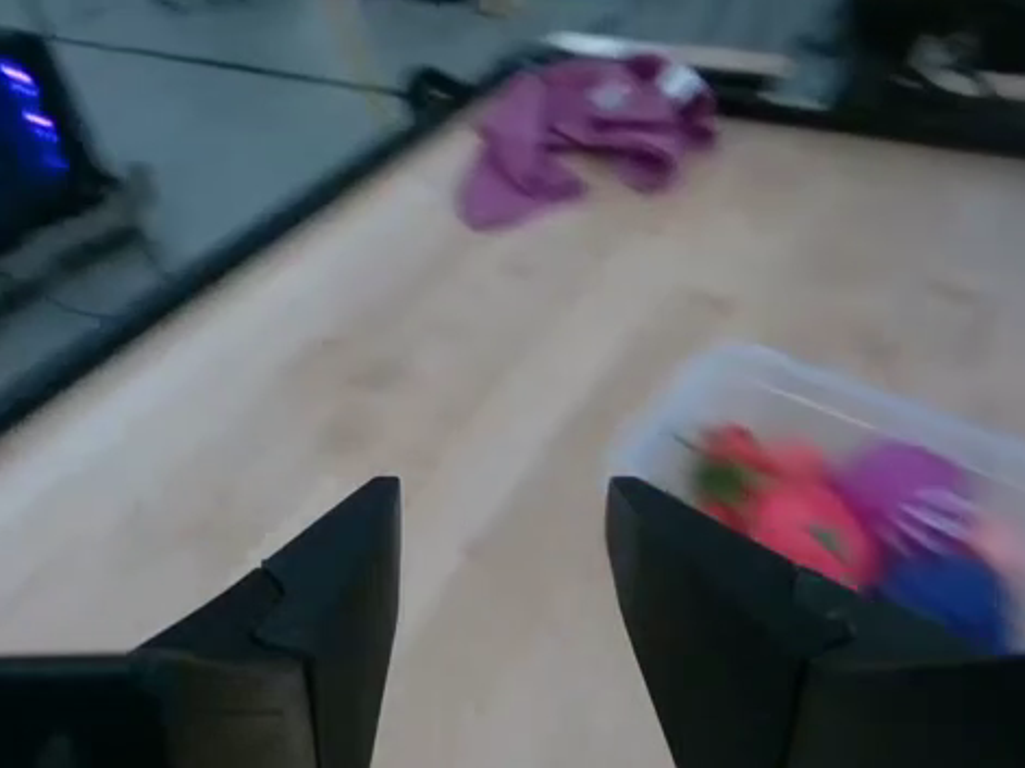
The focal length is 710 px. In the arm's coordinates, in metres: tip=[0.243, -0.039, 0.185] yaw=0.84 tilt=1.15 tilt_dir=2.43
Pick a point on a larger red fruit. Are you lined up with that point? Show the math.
Larger red fruit: at (804, 525)
Spot straight below the gripper: below the picture
Offset right in the picture ≈ 0.122 m
Offset up in the picture ≈ 0.096 m
Picture right, in the arm's axes = (cos(yaw), sin(yaw)) = (cos(0.84), sin(0.84)) = (0.667, 0.745)
Picture up, in the arm's axes = (-sin(yaw), cos(yaw)) = (-0.745, 0.667)
Move = offset right * picture right + offset up * picture up = 0.122 * (0.667, 0.745) + 0.096 * (-0.745, 0.667) = (0.010, 0.155) m
New position = tip + move = (0.243, -0.039) + (0.010, 0.155) = (0.253, 0.116) m
Length of the move = sqrt(0.010^2 + 0.155^2) = 0.155 m
Lined up (within 0.02 m)? 0.155 >= 0.02, so no
